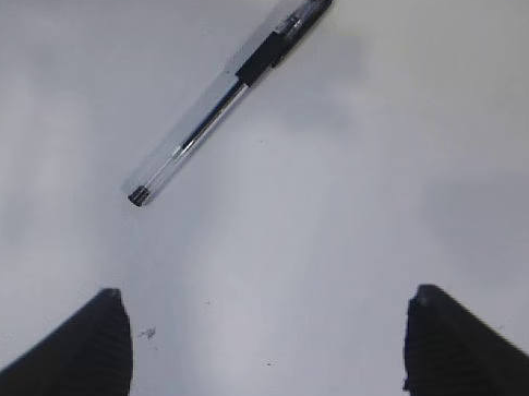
Could you estimate how far the pen at (297, 24) is from the fingertips of the gripper?
Around 0.19 m to the pen at (297, 24).

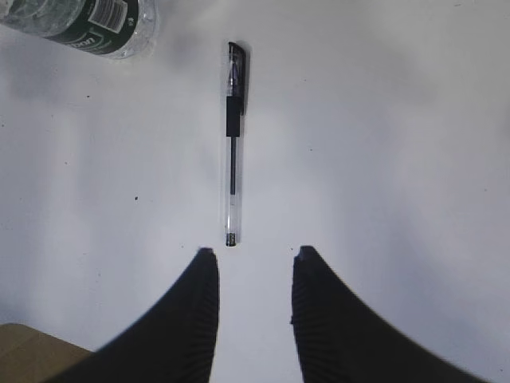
Could you estimate how far the bottle at (108, 28) is from the fingertips of the gripper?
Around 0.21 m to the bottle at (108, 28).

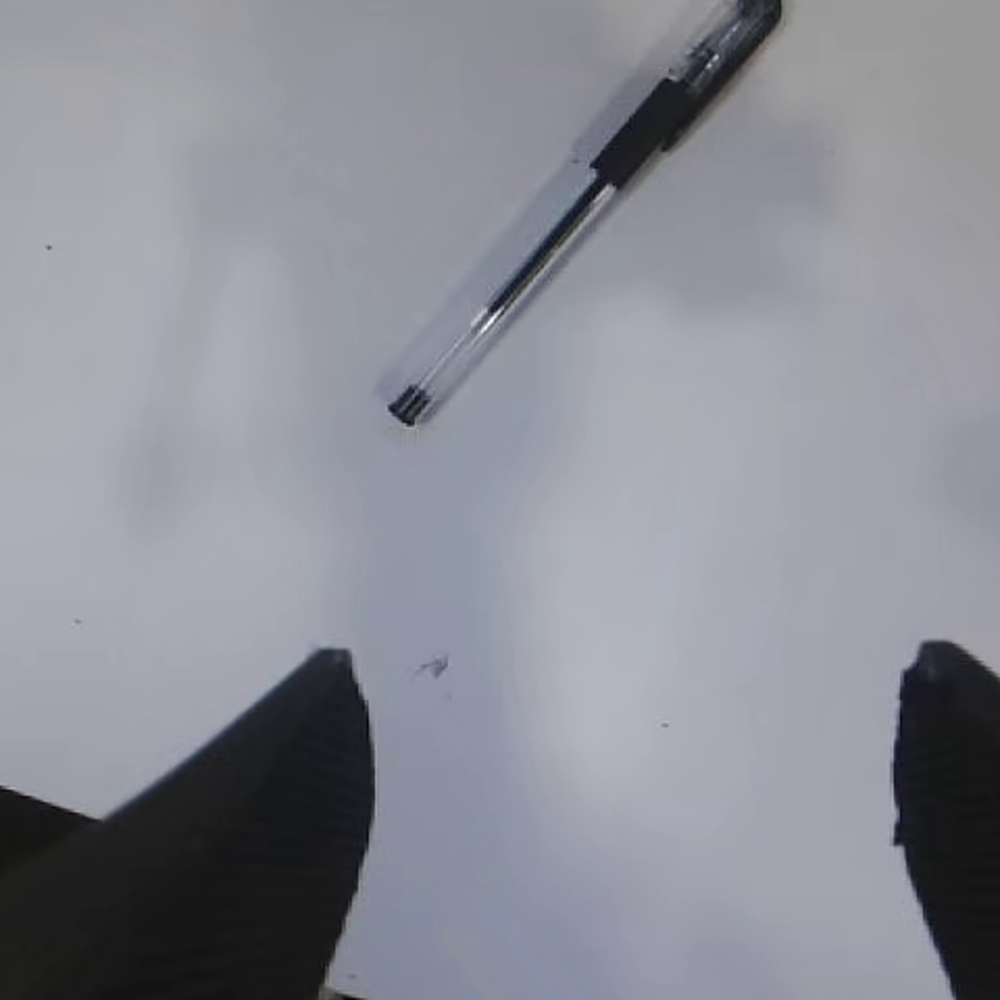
Could you estimate how far the pen at (651, 134) is from the fingertips of the gripper?
Around 0.18 m to the pen at (651, 134).

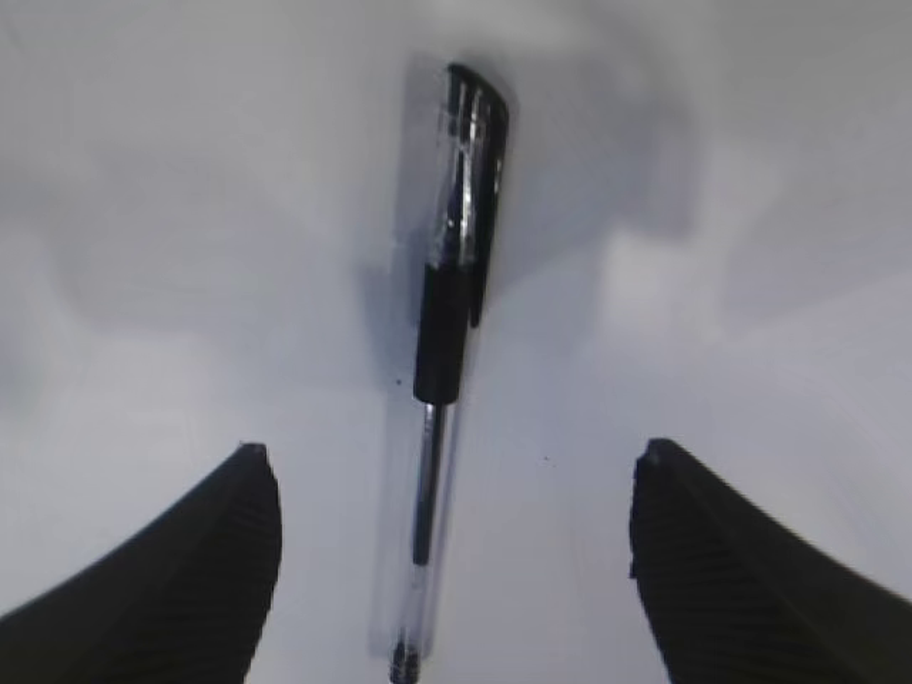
Could you estimate how far the pen at (476, 117) is from the fingertips of the gripper?
Around 0.06 m to the pen at (476, 117).

